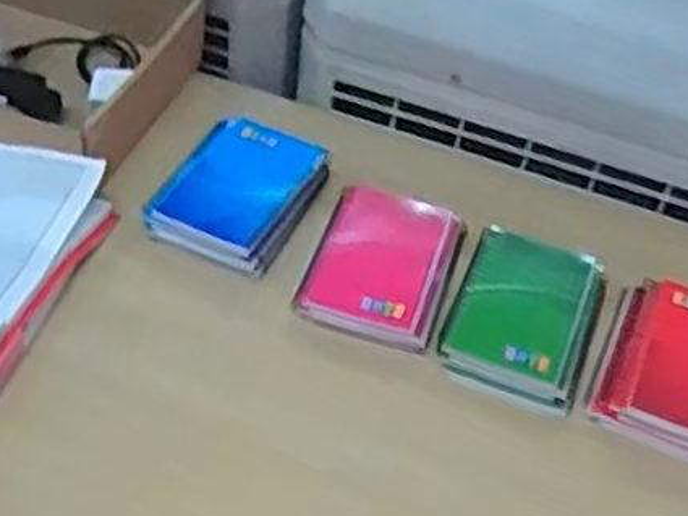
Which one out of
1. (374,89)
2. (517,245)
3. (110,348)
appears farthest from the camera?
(374,89)

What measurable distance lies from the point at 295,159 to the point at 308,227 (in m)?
0.06

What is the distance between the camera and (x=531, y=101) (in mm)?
937

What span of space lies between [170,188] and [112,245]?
6.3 centimetres

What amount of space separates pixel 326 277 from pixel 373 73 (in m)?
0.23

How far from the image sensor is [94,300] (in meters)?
0.79

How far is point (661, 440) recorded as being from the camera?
0.76 metres

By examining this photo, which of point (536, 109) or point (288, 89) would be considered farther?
point (288, 89)

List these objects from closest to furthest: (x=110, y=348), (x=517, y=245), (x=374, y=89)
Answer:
(x=110, y=348)
(x=517, y=245)
(x=374, y=89)

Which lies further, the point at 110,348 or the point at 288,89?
the point at 288,89

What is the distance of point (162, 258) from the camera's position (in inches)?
32.12

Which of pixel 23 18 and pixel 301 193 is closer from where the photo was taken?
pixel 301 193

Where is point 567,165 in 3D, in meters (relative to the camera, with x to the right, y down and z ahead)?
(0.193, -0.080, 0.969)

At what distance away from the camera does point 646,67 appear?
89.6cm

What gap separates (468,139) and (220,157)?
0.23 m

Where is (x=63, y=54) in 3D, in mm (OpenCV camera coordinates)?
(-257, -187, 1012)

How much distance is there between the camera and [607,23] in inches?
35.81

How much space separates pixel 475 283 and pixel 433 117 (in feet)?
0.70

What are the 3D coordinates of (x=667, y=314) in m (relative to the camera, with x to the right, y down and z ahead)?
(0.232, 0.041, 0.806)

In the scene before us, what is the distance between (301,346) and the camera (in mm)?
782

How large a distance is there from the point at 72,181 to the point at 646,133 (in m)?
0.46

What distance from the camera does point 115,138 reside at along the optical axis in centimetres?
88.1

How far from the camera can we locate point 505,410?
2.522ft
